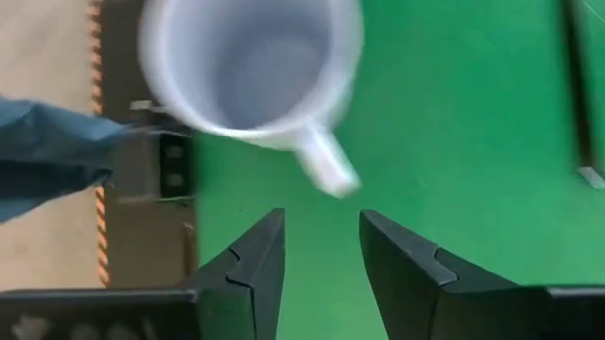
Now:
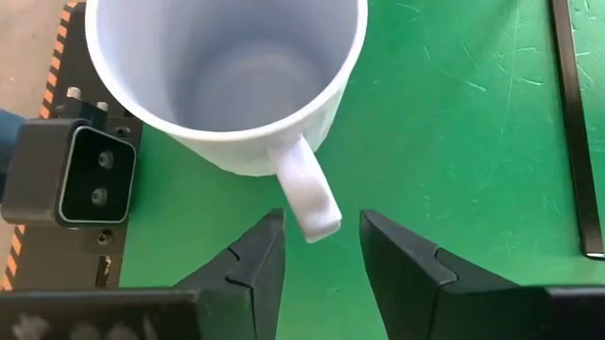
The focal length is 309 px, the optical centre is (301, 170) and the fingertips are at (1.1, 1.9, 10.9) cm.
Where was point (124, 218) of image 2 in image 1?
[192, 192]
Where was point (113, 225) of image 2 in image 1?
[188, 198]
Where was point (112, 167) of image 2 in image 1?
[180, 156]
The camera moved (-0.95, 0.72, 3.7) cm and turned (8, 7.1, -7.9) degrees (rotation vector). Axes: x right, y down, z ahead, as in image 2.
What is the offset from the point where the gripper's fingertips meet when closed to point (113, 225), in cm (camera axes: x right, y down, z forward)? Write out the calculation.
Match in image 1: (188, 198)
Lens distortion: small
With the camera's turn undone = (188, 198) rotated by (-8, -7.1, 7.9) degrees = (133, 225)
Parallax in x = 133 - 113 = 20 px
Pixels from centre = 133 - 301 = -168 px
Depth = (focal length · move right - pixels from centre · move ahead) / parallax = (309 · (-0.95) - (-168) · 3.7) / 20 = (-293.55 - (-621.6)) / 20 = 328.05 / 20 = 16.4 cm
Right of the camera = (x - centre x) · depth / focal length = (113 - 301) · 16.4 / 309 = -10.0 cm
Down from the camera = (y - centre y) · depth / focal length = (225 - 170) · 16.4 / 309 = 2.9 cm
From the fingertips = (right, down, depth) - fingertips = (-10.0, 2.9, 16.4) - (1.1, 1.9, 10.9) = (-11.1, 1.0, 5.5) cm
Between the fingers? no
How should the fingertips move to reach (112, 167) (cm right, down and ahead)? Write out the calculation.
Match in image 1: (180, 156)
Lens distortion: small
With the camera's turn undone = (180, 156) rotated by (-8, -7.1, 7.9) degrees = (134, 179)
Parallax in x = 134 - 112 = 22 px
Pixels from centre = 134 - 301 = -167 px
Depth = (focal length · move right - pixels from centre · move ahead) / parallax = (309 · (-0.95) - (-167) · 3.7) / 22 = (-293.55 - (-617.9)) / 22 = 324.35 / 22 = 14.7 cm
Right of the camera = (x - centre x) · depth / focal length = (112 - 301) · 14.7 / 309 = -9.0 cm
Down from the camera = (y - centre y) · depth / focal length = (167 - 170) · 14.7 / 309 = -0.1 cm
From the fingertips = (right, down, depth) - fingertips = (-9.0, -0.1, 14.7) - (1.1, 1.9, 10.9) = (-10.1, -2.0, 3.8) cm
Between the fingers? no
